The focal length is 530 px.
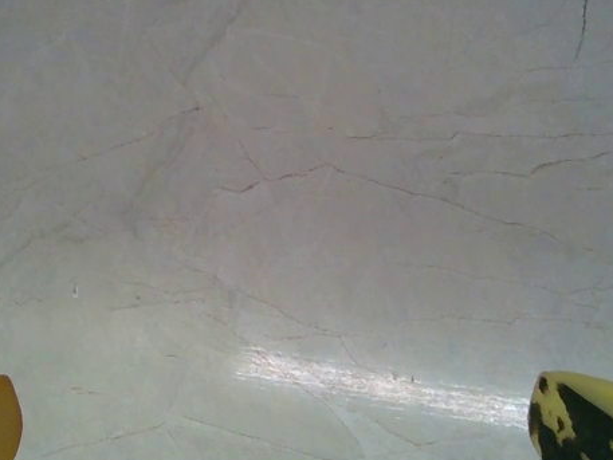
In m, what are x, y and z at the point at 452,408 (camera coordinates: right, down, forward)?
(0.066, 0.081, 0.251)

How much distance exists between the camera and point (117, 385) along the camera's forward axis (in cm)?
34.5

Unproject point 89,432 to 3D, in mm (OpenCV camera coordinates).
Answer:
(-152, 142, 364)

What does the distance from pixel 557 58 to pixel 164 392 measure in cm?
27.8

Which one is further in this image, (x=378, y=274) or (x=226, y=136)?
(x=226, y=136)

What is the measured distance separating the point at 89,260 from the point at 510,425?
260 millimetres

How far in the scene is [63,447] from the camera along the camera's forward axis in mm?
379

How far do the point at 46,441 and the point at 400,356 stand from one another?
0.950ft

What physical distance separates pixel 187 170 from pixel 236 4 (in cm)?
9.4

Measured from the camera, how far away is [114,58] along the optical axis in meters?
0.304

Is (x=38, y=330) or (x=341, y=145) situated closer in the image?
(x=341, y=145)

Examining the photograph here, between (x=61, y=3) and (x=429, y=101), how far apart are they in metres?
0.243

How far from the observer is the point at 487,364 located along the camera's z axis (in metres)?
0.241

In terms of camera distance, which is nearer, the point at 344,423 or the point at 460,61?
the point at 460,61

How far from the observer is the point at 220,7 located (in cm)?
27.0

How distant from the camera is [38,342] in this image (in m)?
0.375

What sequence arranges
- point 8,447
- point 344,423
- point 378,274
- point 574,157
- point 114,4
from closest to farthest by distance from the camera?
point 8,447
point 574,157
point 378,274
point 344,423
point 114,4

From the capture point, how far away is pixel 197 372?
1.026ft

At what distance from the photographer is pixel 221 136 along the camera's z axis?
281 mm

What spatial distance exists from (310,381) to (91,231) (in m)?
0.170

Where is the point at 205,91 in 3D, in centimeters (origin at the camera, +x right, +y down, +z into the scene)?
(-5.5, -7.6, 28.1)

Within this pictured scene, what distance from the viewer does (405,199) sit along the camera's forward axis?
24.5 centimetres

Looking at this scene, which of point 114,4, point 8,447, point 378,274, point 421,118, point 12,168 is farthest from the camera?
point 12,168
